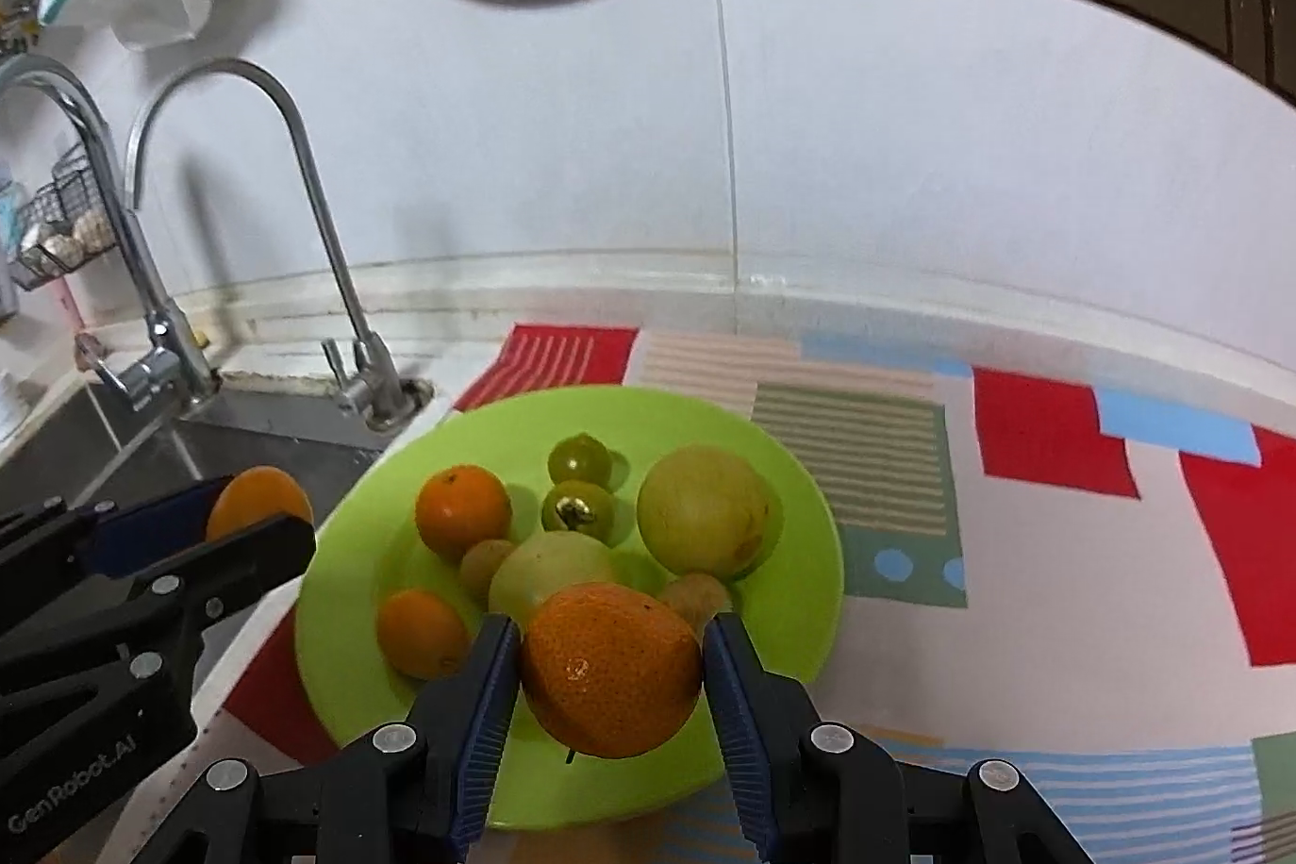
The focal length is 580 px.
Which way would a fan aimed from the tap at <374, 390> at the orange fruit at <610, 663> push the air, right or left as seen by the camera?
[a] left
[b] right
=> b
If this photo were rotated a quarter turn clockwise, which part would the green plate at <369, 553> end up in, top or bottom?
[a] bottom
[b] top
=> b
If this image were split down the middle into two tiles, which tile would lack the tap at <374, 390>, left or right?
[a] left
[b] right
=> b
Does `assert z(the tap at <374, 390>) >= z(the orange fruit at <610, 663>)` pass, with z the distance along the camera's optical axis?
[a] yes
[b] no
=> a
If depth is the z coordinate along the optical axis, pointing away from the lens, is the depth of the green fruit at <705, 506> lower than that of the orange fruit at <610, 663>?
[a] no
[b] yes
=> a
